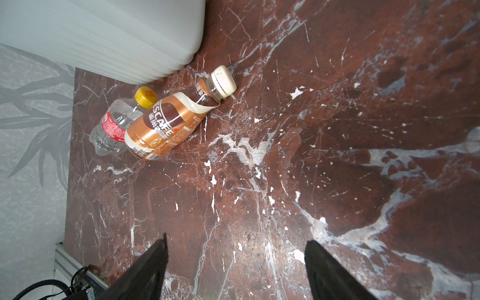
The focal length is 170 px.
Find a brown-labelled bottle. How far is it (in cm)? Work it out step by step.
Pixel: (169, 122)
Edges: (129, 149), (233, 78)
Apparent size = sqrt((233 - 129)^2 + (149 - 78)^2) = 126 px
Real size: about 16.3 cm
Depth = focal length * real size / apparent size = 170 * 16.3 / 126 = 22.0 cm
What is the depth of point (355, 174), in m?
0.147
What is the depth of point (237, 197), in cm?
20.8
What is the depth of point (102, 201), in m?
0.401
